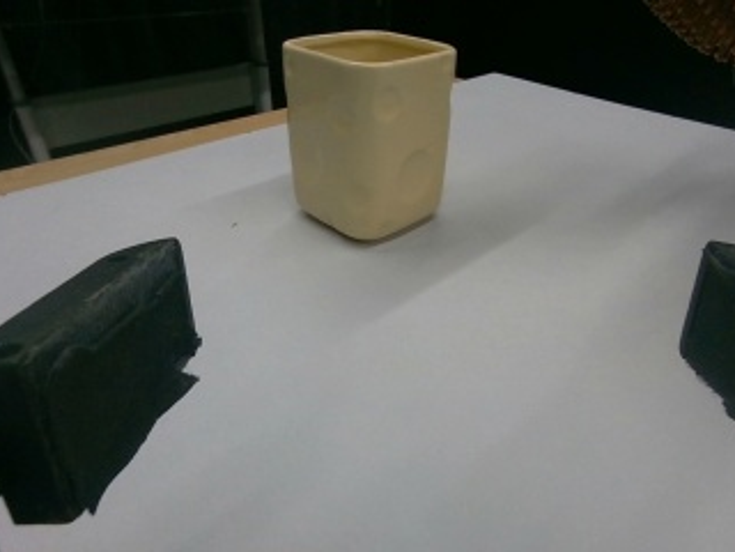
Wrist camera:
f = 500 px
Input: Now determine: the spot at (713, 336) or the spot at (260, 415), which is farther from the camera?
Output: the spot at (260, 415)
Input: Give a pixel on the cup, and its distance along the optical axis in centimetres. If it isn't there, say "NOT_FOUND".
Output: (370, 132), 27.0 centimeters
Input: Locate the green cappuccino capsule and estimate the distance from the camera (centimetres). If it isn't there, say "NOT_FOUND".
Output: NOT_FOUND
